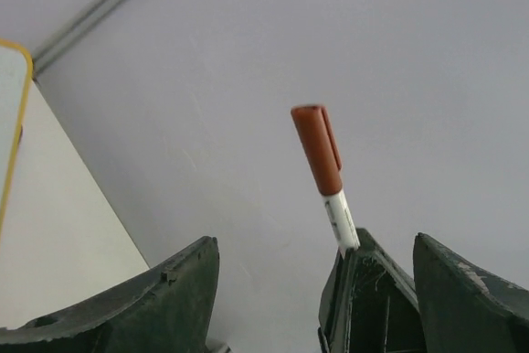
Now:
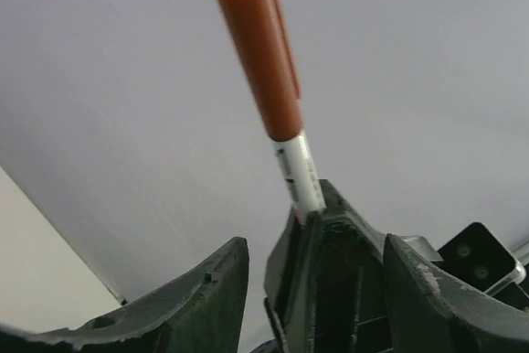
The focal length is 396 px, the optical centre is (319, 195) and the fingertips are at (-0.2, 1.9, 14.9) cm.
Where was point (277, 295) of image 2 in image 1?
[326, 321]
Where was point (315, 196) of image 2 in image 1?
[352, 236]
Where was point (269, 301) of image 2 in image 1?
[321, 329]
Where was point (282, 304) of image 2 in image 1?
[329, 326]
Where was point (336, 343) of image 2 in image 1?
out of view
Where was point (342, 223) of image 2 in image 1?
[371, 258]
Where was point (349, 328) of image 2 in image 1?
[379, 349]
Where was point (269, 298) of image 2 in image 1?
[321, 326]
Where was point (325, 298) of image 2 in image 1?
[359, 320]
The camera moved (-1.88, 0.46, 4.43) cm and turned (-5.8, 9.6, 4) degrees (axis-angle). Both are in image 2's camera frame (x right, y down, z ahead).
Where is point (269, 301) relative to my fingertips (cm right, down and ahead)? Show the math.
In image 1: (321, 329)
Lens distortion: small
Corrected for the turn = (321, 329) rotated by (5.8, -9.6, -4) degrees = (263, 289)
Shift in y = 289 - 301 = -12 px
Pixels from centre = 289 - 195 = 94 px
Depth = (focal length * move down - pixels from centre * move ahead) / shift = (396 * 0.46 - 94 * 4.43) / (-12) = (182.16 - 416.42) / (-12) = -234.26 / (-12) = 19.5 cm
Right of the camera = (x - centre x) * depth / focal length = (269 - 319) * 19.5 / 396 = -2.5 cm
Down from the camera = (y - centre y) * depth / focal length = (301 - 195) * 19.5 / 396 = 5.2 cm
Offset = (right, down, depth) - fingertips = (-2.5, 5.2, 19.5) - (-0.2, 1.9, 14.9) = (-2.3, 3.3, 4.6) cm
Between the fingers? no
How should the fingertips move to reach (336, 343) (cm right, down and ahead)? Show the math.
In image 1: out of view, so can't triangulate
Estimated depth ≈ 16.7 cm
Right of the camera = (x - centre x) * depth / focal length = (336 - 319) * 16.7 / 396 = 0.7 cm
Down from the camera = (y - centre y) * depth / focal length = (343 - 195) * 16.7 / 396 = 6.2 cm
Offset = (right, down, depth) - fingertips = (0.7, 6.2, 16.7) - (-0.2, 1.9, 14.9) = (0.9, 4.3, 1.8) cm
Between the fingers? no
